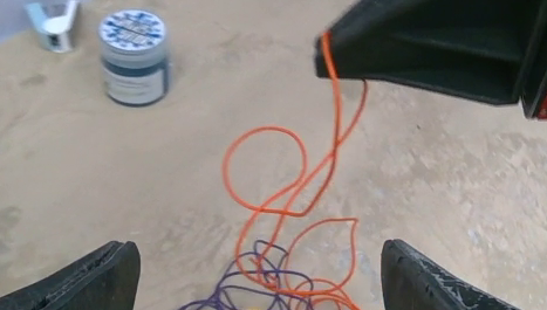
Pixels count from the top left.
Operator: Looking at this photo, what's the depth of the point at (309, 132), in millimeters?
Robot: The camera is 515 mm from the point at (309, 132).
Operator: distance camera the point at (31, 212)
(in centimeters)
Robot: 41.5 cm, roughly.
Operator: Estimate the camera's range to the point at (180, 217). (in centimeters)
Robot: 43.3 cm from the camera.
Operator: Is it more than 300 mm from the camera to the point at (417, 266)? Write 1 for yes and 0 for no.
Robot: 0
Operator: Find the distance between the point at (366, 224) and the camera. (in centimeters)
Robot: Roughly 45.6 cm from the viewpoint.
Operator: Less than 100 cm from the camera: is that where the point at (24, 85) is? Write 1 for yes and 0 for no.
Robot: 1
